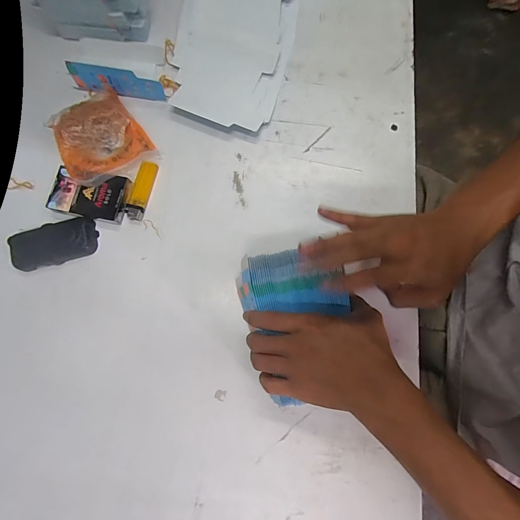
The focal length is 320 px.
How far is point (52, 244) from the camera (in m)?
0.41
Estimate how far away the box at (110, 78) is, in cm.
44.5
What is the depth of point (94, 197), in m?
0.42
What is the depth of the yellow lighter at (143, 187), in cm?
43.3
